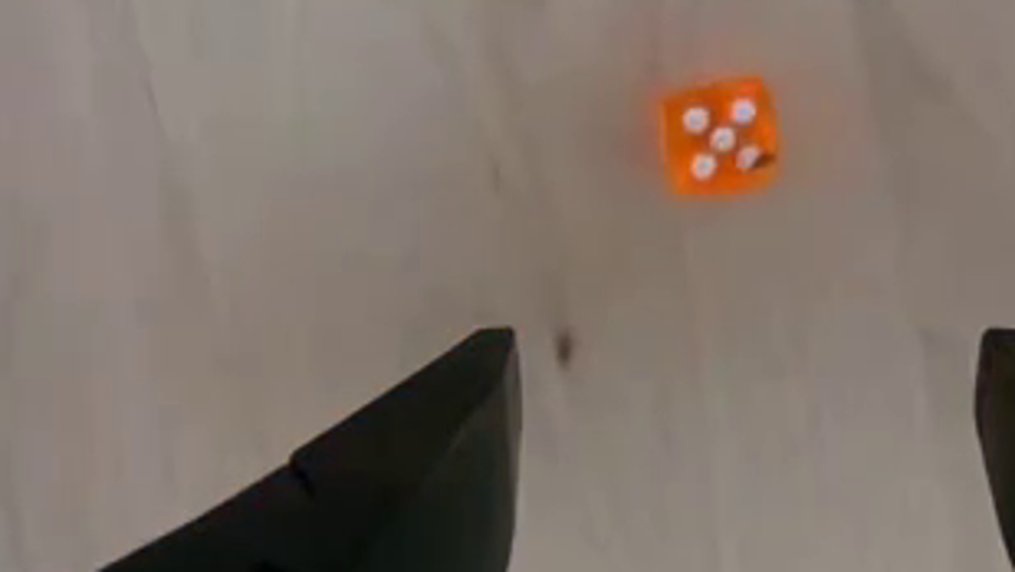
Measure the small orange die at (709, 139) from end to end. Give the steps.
Physical span: about 1.5 cm
Edges: (666, 147), (776, 129)
Span in pixels = sqrt((776 - 666)^2 + (147 - 129)^2) = 111 px
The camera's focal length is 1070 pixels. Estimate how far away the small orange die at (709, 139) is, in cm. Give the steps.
Depth = focal length * physical span / span in pixels = 1070 * 1.5 / 111 = 14.5 cm
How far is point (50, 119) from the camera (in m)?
0.14
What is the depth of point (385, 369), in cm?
15.0
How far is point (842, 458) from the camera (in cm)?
15.7
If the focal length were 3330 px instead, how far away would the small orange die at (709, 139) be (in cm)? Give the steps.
Depth = focal length * physical span / span in pixels = 3330 * 1.5 / 111 = 45.0 cm
